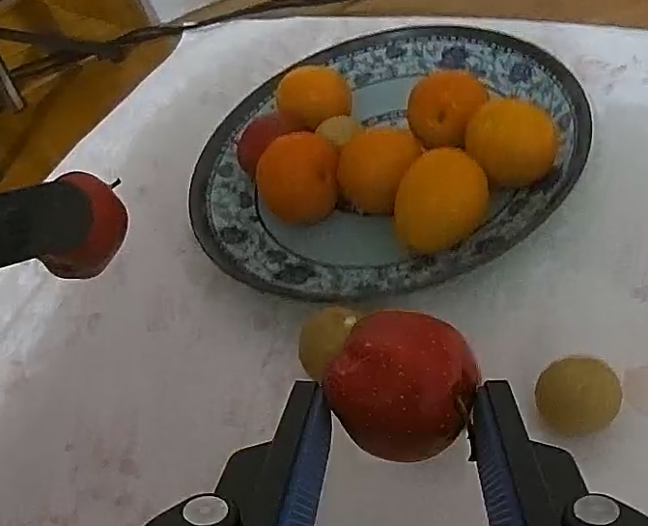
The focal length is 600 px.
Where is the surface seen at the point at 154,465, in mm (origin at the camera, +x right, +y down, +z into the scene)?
(-62, 72, 201)

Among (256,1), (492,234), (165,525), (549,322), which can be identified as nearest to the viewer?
(165,525)

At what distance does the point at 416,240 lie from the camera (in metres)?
0.205

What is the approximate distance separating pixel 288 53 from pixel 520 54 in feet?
0.521

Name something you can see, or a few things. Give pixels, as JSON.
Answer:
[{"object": "small brown fruit", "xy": [324, 339]}]

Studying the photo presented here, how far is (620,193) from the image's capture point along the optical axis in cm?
21.0

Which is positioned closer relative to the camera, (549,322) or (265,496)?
(265,496)

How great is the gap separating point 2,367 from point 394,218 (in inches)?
7.95

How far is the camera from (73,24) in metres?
0.473

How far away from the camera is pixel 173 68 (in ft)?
1.320

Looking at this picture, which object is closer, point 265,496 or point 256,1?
point 265,496

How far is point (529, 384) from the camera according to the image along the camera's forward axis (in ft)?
0.575

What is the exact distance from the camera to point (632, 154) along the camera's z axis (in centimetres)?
22.0

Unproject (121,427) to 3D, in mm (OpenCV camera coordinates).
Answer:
(-80, 63, 216)

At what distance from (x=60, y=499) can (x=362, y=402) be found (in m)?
0.158

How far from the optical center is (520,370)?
0.180 meters

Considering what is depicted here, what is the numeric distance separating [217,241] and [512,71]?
15.7 cm

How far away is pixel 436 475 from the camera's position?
16.8 centimetres
